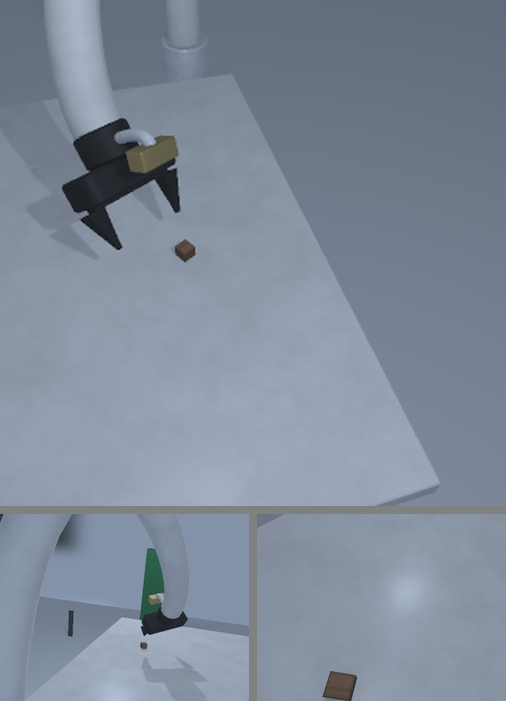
Input: If I'm looking through this camera, how far away is the block at pixel <340, 686>? A rough figure will do. Tell me briefly.
Output: Maybe 138 mm.
Input: i need the depth for the surface at <342, 697>
A rough figure will do. Answer in a sentence.
Output: It's roughly 135 mm from the lens.
Input: Depth estimate for the surface at <357, 520>, please. A rough figure will do. Tell me briefly.
Output: 248 mm.
Input: Work out how far the surface at <297, 588> is from the camera's viewpoint. A rough figure will do. Tell me briefly.
Output: Depth: 199 mm.
Input: Report the point-to-point distance between the block at pixel <340, 686> and the surface at <476, 581>. A rough figure will do. Tell me briefly.
Output: Looks like 192 mm.
